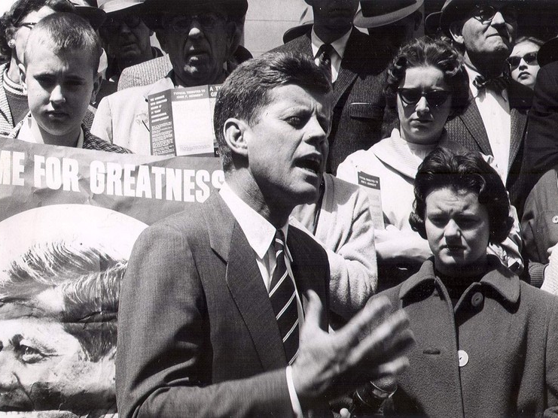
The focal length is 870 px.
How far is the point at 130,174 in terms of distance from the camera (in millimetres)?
2974

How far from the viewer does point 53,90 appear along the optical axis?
9.71 feet

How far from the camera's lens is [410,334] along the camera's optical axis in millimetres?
1882

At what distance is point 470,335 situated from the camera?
2.63 metres

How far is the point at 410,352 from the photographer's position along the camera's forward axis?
8.68ft

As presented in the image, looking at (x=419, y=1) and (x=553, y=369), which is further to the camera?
(x=419, y=1)

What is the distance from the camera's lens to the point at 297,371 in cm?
184

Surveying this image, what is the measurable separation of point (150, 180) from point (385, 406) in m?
1.10

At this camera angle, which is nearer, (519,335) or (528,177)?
(519,335)

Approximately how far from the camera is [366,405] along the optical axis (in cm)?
248

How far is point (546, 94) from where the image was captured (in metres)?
3.34

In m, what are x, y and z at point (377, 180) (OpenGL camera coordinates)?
(0.35, 0.10, -3.07)

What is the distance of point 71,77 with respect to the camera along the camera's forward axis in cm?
298

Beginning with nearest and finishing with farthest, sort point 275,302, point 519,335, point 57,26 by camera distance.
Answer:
point 275,302, point 519,335, point 57,26

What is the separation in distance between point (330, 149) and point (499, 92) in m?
0.74

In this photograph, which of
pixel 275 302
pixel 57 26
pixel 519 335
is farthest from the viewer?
pixel 57 26

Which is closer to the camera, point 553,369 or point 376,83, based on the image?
point 553,369

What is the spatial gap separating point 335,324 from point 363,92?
3.08 ft

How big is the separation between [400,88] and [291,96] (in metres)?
0.97

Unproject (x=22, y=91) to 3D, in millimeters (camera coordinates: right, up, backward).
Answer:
(-918, 421, -3102)

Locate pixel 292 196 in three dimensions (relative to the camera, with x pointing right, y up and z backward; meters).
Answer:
(0.04, 0.03, -2.25)

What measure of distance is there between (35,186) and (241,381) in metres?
1.38

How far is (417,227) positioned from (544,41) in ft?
3.86
